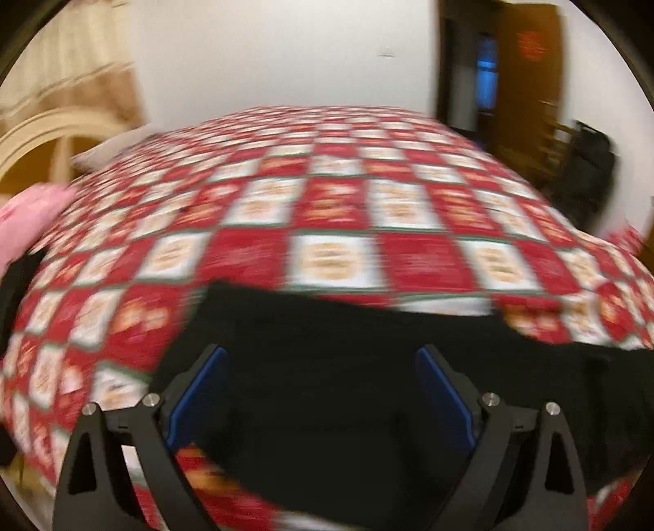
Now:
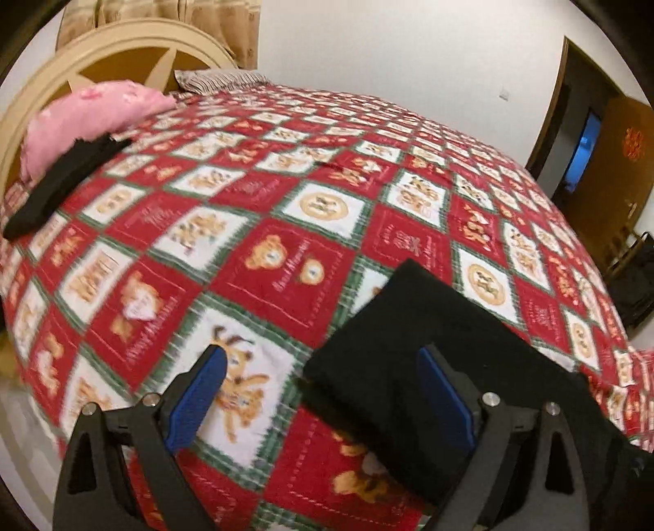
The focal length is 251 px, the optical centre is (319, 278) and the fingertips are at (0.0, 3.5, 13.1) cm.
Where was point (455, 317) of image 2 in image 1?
[251, 315]
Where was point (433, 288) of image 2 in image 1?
[233, 296]
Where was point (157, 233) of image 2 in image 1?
[71, 326]
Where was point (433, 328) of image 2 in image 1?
[224, 334]
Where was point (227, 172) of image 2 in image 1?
[111, 253]
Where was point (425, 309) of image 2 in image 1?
[224, 319]
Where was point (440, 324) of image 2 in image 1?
[231, 327]
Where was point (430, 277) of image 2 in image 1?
[232, 288]
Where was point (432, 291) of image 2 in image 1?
[231, 300]
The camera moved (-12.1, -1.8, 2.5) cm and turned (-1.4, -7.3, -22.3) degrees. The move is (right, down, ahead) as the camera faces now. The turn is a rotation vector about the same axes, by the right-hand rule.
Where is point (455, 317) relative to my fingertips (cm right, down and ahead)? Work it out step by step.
Match in image 1: (251, 315)
Lens distortion: too large to triangulate
Estimated depth ≈ 15.5 cm
Right of the camera ≈ 9.4 cm
Down from the camera ≈ 2.7 cm
Offset = (right, down, depth) − fingertips = (9.4, 2.7, 15.5) − (0.0, 3.5, 13.1) = (9.4, -0.8, 2.4) cm
Would the fingertips close on that exact spot? no
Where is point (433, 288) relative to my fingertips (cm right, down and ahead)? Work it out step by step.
Match in image 1: (233, 296)
Lens distortion: too large to triangulate
Estimated depth ≈ 16.5 cm
Right of the camera ≈ 8.1 cm
Down from the camera ≈ 0.7 cm
Offset = (right, down, depth) − fingertips = (8.1, 0.7, 16.5) − (0.0, 3.5, 13.1) = (8.1, -2.8, 3.4) cm
Would the fingertips close on that exact spot? no
